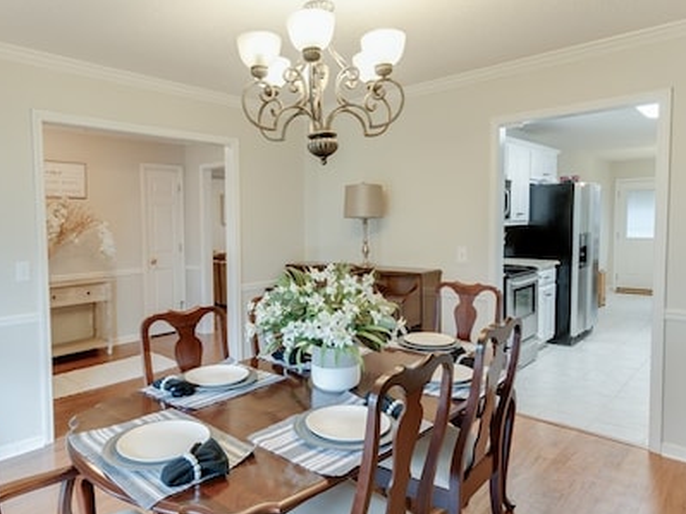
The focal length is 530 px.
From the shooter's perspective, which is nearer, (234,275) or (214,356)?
(234,275)

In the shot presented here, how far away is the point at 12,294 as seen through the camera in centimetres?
301

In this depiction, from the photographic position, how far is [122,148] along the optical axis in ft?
19.1

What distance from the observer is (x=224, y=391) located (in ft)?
6.46

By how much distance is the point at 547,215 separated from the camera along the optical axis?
234 inches

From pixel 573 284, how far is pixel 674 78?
10.4 feet

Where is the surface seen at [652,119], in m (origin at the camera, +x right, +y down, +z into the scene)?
(3.03, -1.34, 5.49)

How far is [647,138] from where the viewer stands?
6.93 metres

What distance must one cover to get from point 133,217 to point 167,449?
500cm

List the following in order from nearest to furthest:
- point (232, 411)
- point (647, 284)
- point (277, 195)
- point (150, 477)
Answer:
point (150, 477)
point (232, 411)
point (277, 195)
point (647, 284)

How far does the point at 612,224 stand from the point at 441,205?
713 cm

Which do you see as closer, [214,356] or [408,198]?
[408,198]

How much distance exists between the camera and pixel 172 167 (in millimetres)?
6303

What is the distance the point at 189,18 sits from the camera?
8.68 ft

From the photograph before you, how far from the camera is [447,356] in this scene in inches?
56.0

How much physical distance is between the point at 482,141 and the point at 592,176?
20.4 feet

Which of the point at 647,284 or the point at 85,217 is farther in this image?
the point at 647,284

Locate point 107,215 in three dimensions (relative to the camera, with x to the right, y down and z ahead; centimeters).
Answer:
(-260, -45, 568)

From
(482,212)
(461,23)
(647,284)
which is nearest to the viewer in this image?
(461,23)

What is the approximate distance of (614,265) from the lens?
9997 millimetres

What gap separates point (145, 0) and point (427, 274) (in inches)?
100

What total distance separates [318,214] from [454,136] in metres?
1.44

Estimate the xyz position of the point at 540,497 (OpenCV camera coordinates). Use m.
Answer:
(0.97, 1.20, 2.63)
